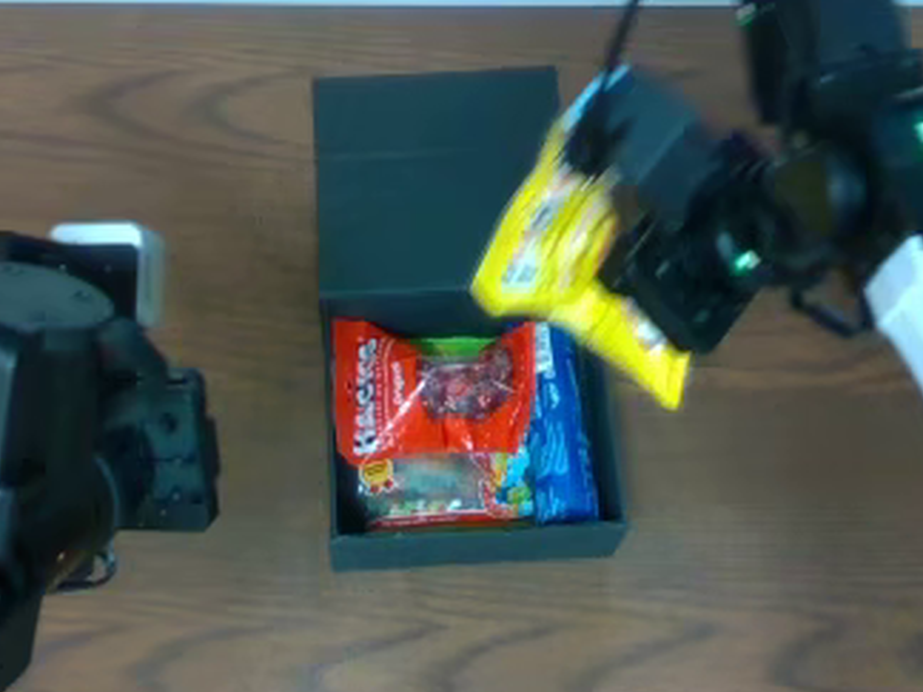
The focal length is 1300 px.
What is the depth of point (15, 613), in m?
0.423
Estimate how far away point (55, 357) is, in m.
0.427
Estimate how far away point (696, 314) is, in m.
0.632
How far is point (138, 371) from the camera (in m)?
0.553
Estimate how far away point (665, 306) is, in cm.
62.6
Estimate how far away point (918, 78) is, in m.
0.526
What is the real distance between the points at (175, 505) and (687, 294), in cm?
26.6
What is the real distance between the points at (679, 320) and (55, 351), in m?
0.320
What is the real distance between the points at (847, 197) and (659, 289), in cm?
15.2
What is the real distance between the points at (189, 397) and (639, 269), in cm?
22.7
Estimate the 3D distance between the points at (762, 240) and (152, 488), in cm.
29.6
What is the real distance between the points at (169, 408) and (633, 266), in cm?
23.2
